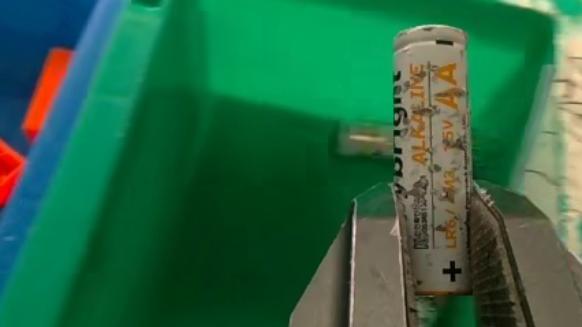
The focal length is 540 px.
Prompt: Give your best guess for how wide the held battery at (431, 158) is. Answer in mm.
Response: 13 millimeters

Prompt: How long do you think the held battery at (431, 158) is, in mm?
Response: 47 millimeters

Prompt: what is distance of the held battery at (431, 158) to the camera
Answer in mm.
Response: 93 millimeters

